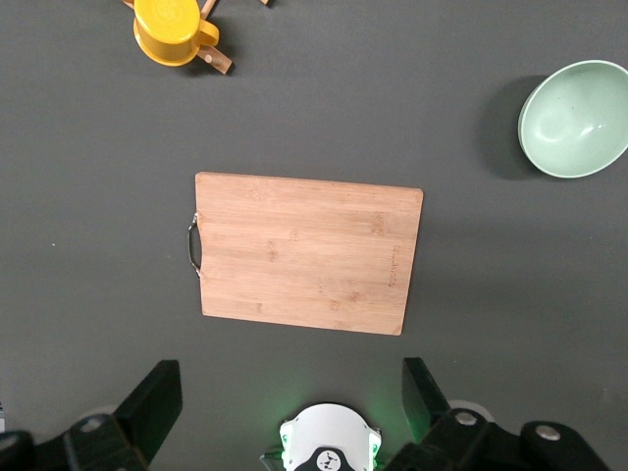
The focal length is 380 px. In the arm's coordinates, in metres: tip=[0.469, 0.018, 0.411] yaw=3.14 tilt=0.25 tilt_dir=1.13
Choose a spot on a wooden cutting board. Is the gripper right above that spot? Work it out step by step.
Wooden cutting board: pixel (299, 252)
Spot straight below the gripper: (338, 197)
Gap right in the image ≈ -0.060 m
Gap up in the image ≈ -0.085 m
Image right, in the arm's axes = (cos(yaw), sin(yaw)) = (cos(3.14), sin(3.14)) = (-1.000, 0.002)
Image up, in the arm's axes = (-sin(yaw), cos(yaw)) = (-0.002, -1.000)
Move = gap right × image right + gap up × image up = -0.060 × (-1.000, 0.002) + (-0.085) × (-0.002, -1.000) = (0.060, 0.085) m
Goal = tip + move = (0.469, 0.018) + (0.060, 0.085) = (0.529, 0.103) m
Length of the move = √(0.060² + 0.085²) = 0.104 m
Lined up (within 0.02 m)? 0.104 ≥ 0.02, so no
